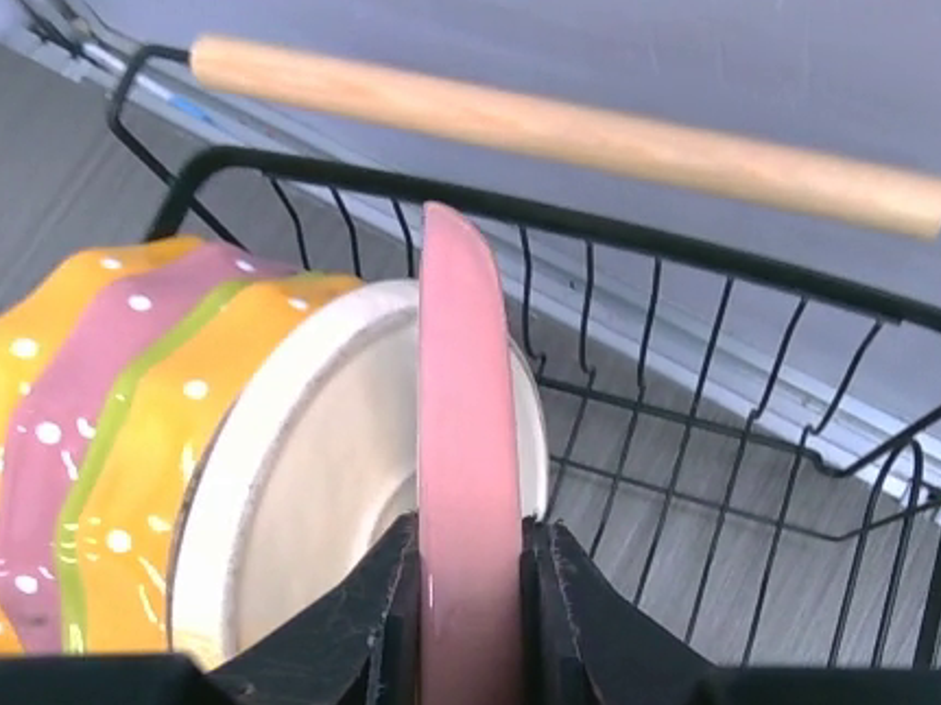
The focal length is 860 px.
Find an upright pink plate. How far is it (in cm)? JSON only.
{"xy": [459, 420], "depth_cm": 13.5}
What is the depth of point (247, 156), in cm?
33.3
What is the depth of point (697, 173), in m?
0.255
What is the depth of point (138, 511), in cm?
25.4
